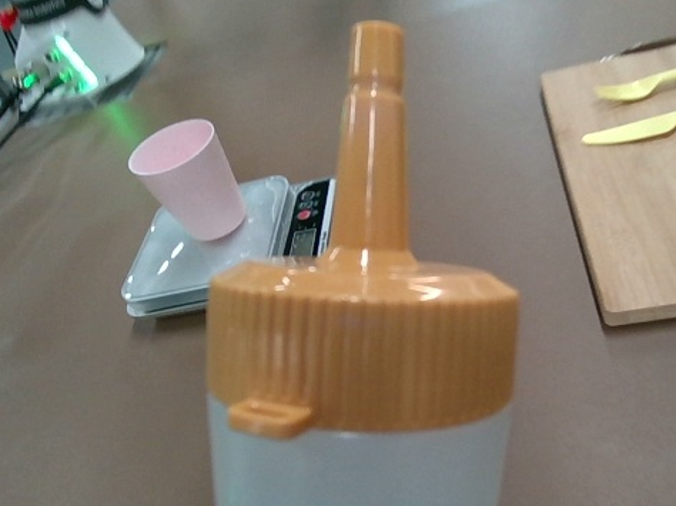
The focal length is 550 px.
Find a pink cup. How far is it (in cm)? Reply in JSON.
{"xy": [180, 163], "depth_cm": 42.9}
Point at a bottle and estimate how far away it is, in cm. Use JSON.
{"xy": [361, 359], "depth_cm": 7.6}
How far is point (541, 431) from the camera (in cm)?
34.8
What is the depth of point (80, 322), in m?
0.539
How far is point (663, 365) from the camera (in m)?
0.354
